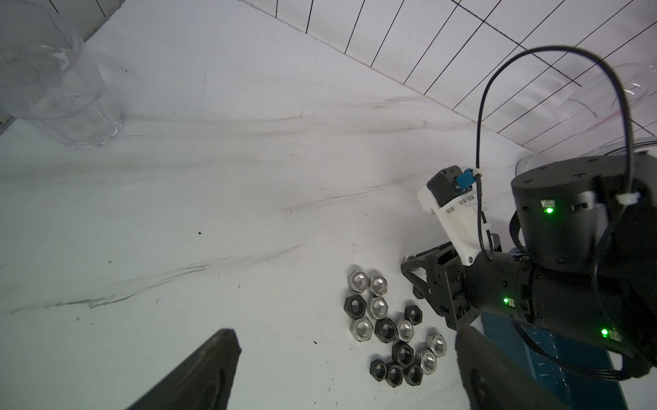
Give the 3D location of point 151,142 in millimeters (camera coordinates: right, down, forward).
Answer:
(-212, -68, 262)

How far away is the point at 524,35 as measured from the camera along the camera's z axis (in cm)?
36.4

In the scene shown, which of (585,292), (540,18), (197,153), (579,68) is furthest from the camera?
(579,68)

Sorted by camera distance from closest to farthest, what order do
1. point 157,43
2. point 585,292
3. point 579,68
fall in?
point 585,292, point 157,43, point 579,68

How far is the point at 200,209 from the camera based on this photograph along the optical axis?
0.844 ft

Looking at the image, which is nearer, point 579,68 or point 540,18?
point 540,18

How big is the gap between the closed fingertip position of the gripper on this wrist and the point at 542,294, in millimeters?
171

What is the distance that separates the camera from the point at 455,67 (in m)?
0.423

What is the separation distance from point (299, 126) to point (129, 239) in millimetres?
235

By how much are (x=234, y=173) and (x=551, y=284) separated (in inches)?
12.56

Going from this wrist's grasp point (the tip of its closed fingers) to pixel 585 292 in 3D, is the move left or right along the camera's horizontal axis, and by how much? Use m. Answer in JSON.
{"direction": "right", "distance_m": 0.162}

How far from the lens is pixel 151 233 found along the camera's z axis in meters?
0.235

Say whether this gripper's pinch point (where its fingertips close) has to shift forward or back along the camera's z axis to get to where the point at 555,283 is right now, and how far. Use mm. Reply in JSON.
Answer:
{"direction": "forward", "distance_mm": 70}

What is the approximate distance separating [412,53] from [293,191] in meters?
0.327

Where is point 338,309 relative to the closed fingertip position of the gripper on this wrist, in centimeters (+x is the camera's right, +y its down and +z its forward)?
(0.1, 6.6, 18.1)

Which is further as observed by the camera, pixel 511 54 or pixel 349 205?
pixel 511 54

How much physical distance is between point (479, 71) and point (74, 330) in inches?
24.71

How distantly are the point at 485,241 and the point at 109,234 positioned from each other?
14.44 inches

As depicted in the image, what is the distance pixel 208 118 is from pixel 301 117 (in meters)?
0.126

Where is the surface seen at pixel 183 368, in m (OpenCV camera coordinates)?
(-0.046, 0.045, 0.068)

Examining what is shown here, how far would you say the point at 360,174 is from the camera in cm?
35.1

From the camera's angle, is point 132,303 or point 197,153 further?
point 197,153

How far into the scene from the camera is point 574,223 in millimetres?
147

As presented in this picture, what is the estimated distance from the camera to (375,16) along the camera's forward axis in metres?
0.376

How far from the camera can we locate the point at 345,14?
1.245 ft

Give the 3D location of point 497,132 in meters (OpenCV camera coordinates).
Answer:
(0.362, -0.156, 0.523)

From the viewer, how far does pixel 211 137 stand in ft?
0.946
